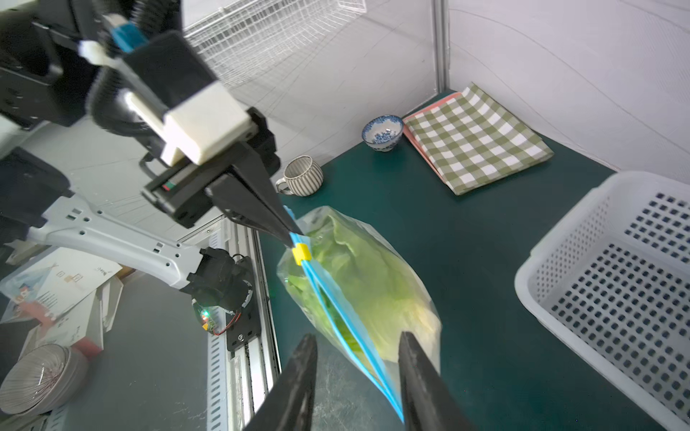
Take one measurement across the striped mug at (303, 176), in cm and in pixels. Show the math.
Physical span ≈ 12.0 cm
Edges: (288, 194), (316, 162)
Span in pixels = √((316 - 288)² + (194 - 162)²) = 43 px
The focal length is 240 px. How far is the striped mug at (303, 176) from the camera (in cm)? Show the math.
Depth = focal length × physical span / span in pixels = 240 × 12.0 / 43 = 67.0 cm
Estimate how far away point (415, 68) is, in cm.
74.8
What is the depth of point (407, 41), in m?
0.689
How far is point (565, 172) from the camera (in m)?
0.509
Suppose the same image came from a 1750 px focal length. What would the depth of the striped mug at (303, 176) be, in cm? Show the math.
Depth = focal length × physical span / span in pixels = 1750 × 12.0 / 43 = 488.4 cm
